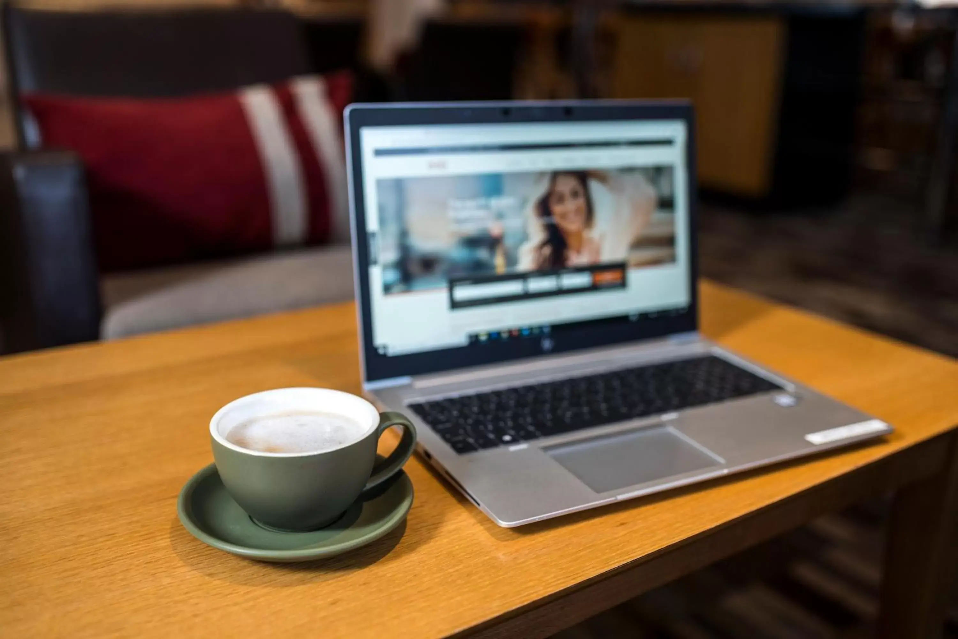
The laptop keyboard: less than 2000 mm from camera? yes
Please tell me the depth of the laptop lid as seen from the camera. Answer in a sentence. The laptop lid is at a depth of 1155 mm.
what depth is the green saucer at
Answer in a sentence. The camera's distance to the green saucer comes out to 879 mm.
Pixel <912, 506> is it farther from camera than pixel <30, 509>? yes
